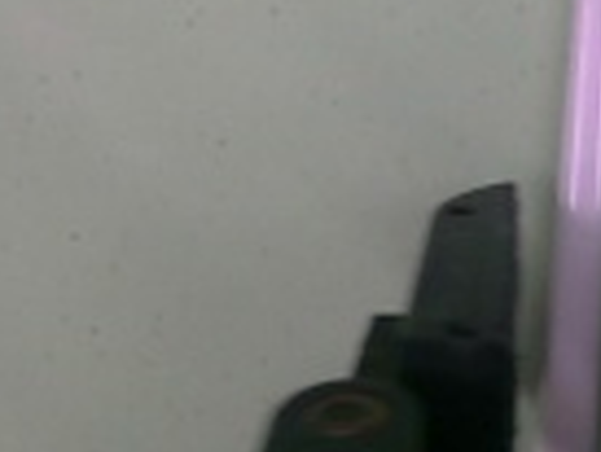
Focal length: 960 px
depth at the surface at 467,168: 112 mm
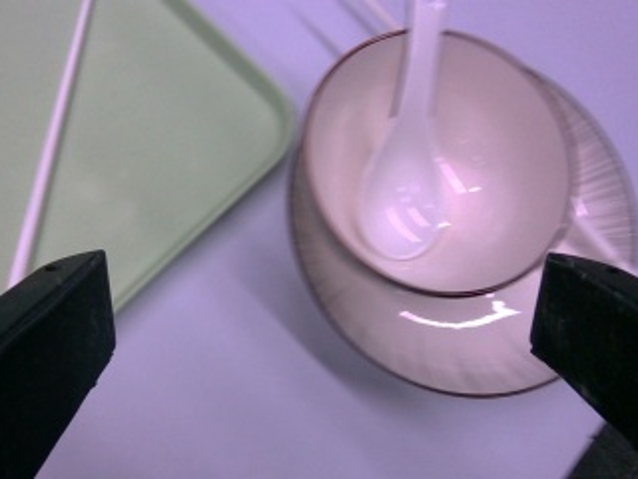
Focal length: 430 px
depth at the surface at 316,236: 212 mm
